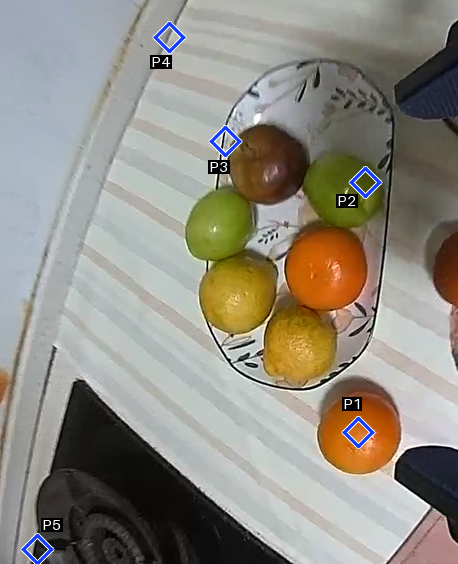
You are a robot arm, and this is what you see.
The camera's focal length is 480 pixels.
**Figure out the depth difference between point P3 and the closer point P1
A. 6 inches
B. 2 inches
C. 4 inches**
C

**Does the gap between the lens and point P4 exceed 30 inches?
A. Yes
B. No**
B

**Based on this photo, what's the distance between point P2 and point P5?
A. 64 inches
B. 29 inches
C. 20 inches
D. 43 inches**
B

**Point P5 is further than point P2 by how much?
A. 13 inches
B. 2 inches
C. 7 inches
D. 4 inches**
A

